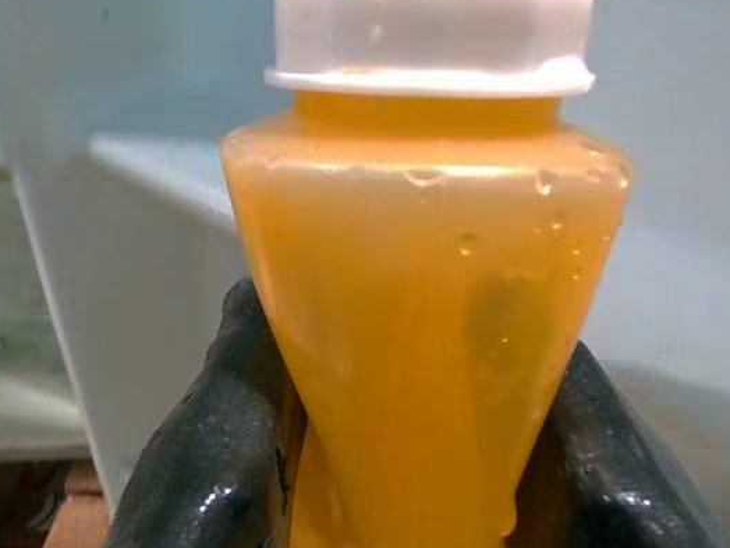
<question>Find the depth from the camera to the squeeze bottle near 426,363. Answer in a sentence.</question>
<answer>The depth at the squeeze bottle near 426,363 is 2.2 inches.</answer>
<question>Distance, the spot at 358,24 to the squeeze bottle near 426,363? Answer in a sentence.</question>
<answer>The vector from the spot at 358,24 to the squeeze bottle near 426,363 has a length of 1.4 inches.</answer>
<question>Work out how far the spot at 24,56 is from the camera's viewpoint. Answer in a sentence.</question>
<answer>The camera sees the spot at 24,56 at a depth of 7.4 inches.</answer>
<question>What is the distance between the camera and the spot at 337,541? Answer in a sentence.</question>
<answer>Relative to the camera, the spot at 337,541 sits at a depth of 2.9 inches.</answer>
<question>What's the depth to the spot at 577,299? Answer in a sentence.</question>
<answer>The camera is separated from the spot at 577,299 by 2.4 inches.</answer>
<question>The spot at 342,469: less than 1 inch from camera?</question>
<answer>No</answer>
